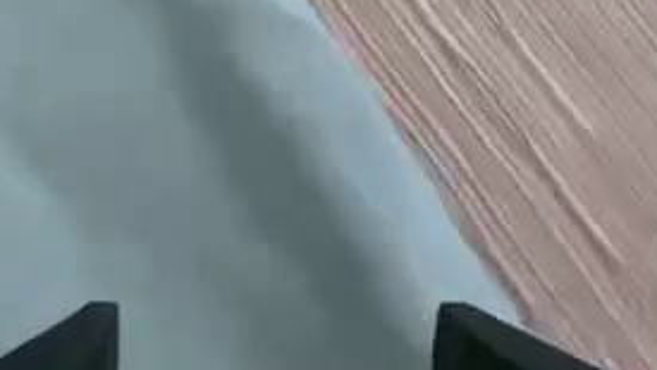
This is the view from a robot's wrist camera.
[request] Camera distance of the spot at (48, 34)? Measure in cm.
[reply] 19.6 cm.
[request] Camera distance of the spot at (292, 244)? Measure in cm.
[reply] 18.1 cm.
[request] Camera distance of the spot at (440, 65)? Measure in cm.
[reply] 18.9 cm.
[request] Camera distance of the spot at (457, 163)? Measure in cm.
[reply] 18.4 cm.
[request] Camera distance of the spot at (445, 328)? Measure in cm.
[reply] 10.8 cm.
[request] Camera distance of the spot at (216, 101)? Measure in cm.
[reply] 18.9 cm.
